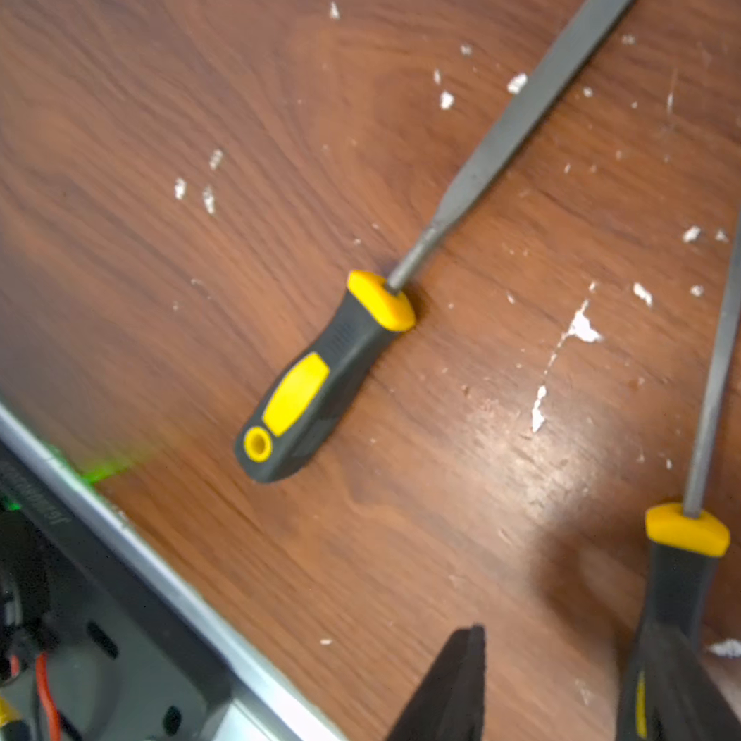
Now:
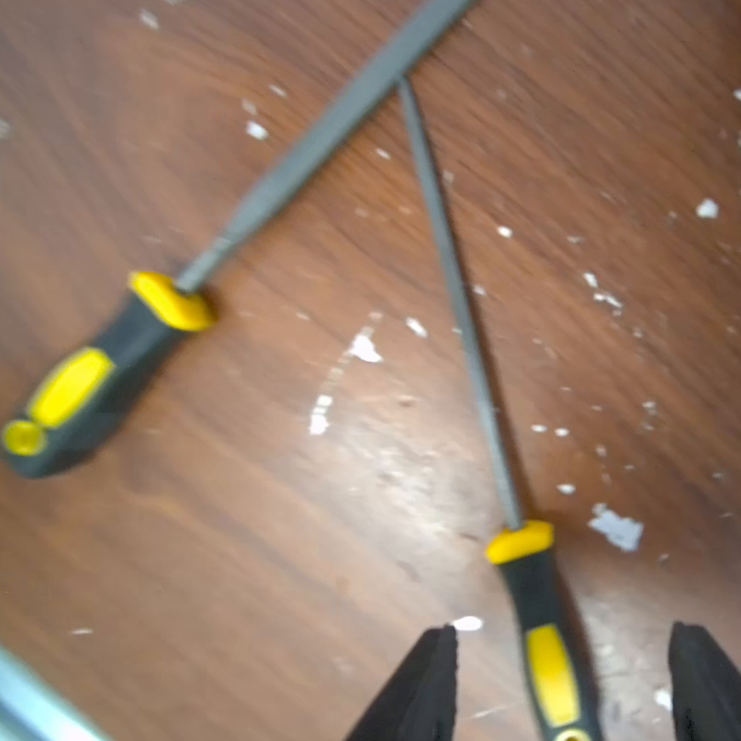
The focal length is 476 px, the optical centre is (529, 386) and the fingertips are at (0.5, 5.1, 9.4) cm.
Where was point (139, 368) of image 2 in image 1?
[353, 372]
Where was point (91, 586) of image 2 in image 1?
[330, 598]
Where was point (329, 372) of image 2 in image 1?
[546, 359]
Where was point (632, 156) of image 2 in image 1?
out of view
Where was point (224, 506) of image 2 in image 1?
[446, 514]
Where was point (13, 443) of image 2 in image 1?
[250, 449]
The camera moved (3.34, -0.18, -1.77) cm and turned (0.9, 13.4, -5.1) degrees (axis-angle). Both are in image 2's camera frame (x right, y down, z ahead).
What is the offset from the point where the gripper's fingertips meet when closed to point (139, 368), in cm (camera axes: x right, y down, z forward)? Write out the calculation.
Same point in image 1: (353, 372)
Lens distortion: small
Corrected for the turn = (353, 372) rotated by (-0.9, -13.4, 5.1) degrees = (214, 355)
Disparity in x = 214 − 139 = 75 px
Pixels from centre = 214 − 529 = -315 px
Depth = (focal length × move right − pixels from centre × move ahead) / disparity = (476 × 3.34 − (-315) × (-1.77)) / 75 = (1589.84 − 557.55) / 75 = 1032.29 / 75 = 13.8 cm
Right of the camera = (x − centre x) × depth / focal length = (139 − 529) × 13.8 / 476 = -11.3 cm
Down from the camera = (y − centre y) × depth / focal length = (368 − 386) × 13.8 / 476 = -0.5 cm
Offset = (right, down, depth) − fingertips = (-11.3, -0.5, 13.8) − (0.5, 5.1, 9.4) = (-11.8, -5.6, 4.4) cm
If I closed now, would that point be between the fingertips? no
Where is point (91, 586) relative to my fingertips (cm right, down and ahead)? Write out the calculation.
Same point in image 1: (330, 598)
Lens distortion: small
Corrected for the turn = (330, 598) rotated by (-0.9, -13.4, 5.1) degrees = (157, 612)
Disparity in x = 157 − 91 = 66 px
Pixels from centre = 157 − 529 = -372 px
Depth = (focal length × move right − pixels from centre × move ahead) / disparity = (476 × 3.34 − (-372) × (-1.77)) / 66 = (1589.84 − 658.44) / 66 = 931.4 / 66 = 14.1 cm
Right of the camera ≈ -13.1 cm
Down from the camera ≈ 5.6 cm
Offset = (right, down, depth) − fingertips = (-13.1, 5.6, 14.1) − (0.5, 5.1, 9.4) = (-13.6, 0.5, 4.7) cm
If I closed now, would that point be between the fingertips? no
